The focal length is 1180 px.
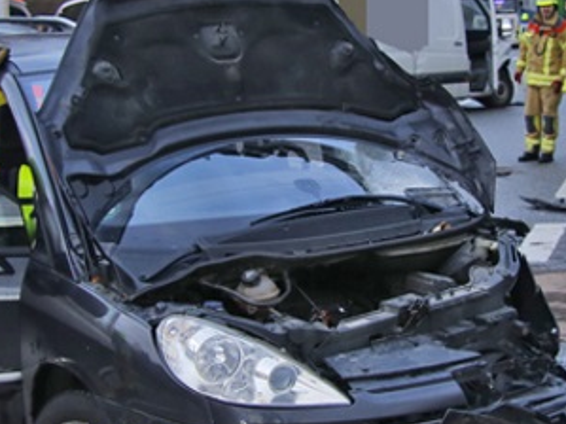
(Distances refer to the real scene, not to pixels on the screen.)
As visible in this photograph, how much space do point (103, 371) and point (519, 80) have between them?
19057mm

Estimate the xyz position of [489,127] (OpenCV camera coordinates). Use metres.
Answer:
(3.31, -1.36, 19.12)

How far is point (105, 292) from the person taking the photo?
362 centimetres

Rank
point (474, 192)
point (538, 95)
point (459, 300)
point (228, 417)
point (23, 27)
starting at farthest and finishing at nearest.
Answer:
point (538, 95) > point (23, 27) > point (474, 192) > point (459, 300) > point (228, 417)

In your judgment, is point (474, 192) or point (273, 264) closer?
point (273, 264)

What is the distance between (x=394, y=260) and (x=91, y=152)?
1.12 meters

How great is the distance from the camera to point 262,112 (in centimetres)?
451

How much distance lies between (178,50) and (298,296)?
1.09 metres

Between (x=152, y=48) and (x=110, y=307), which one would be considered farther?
(x=152, y=48)

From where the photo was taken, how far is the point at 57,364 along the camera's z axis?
371cm

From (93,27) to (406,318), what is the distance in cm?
157

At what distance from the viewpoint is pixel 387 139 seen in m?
4.68

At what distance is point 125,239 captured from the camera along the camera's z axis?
3817 millimetres

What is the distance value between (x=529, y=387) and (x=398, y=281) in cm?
73

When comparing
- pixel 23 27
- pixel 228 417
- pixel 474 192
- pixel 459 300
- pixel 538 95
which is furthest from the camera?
pixel 538 95

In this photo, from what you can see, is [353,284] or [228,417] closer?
[228,417]

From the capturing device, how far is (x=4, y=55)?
4.61 meters

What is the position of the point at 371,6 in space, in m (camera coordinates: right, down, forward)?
(1.49, -3.45, 19.74)

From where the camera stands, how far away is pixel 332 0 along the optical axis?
15.9 feet

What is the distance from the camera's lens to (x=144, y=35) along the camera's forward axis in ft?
14.3

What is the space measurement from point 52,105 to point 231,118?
690mm

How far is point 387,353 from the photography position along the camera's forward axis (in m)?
3.59

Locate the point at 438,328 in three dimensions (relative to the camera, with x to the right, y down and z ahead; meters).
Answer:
(0.49, 0.37, 3.82)
